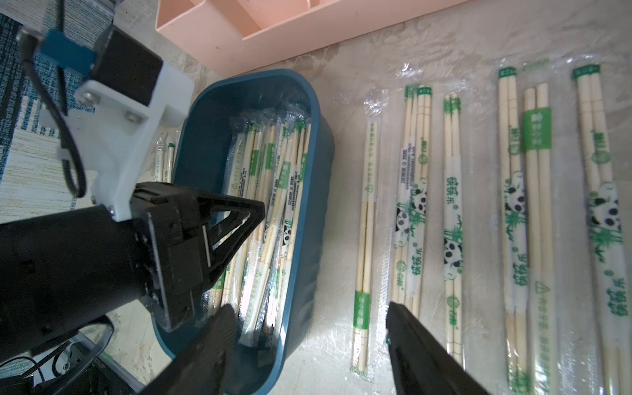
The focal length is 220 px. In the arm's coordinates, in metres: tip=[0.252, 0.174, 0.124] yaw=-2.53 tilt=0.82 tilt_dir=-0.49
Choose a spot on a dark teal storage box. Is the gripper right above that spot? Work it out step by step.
Dark teal storage box: at (260, 91)
Spot straight below the gripper: (367, 290)
Gap right in the picture ≈ -0.081 m
Gap up in the picture ≈ 0.169 m
Picture right, in the arm's axes = (cos(yaw), sin(yaw)) = (cos(-2.53), sin(-2.53)) = (-0.819, -0.574)
Picture up, in the arm's axes = (-sin(yaw), cos(yaw)) = (0.574, -0.819)
Move = gap right × picture right + gap up × picture up = -0.081 × (-0.819, -0.574) + 0.169 × (0.574, -0.819) = (0.163, -0.092) m
Goal = tip + move = (0.252, 0.174) + (0.163, -0.092) = (0.415, 0.082) m
Length of the move = √(0.163² + (-0.092)²) = 0.187 m
Lined up (within 0.02 m)? 0.187 ≥ 0.02, so no
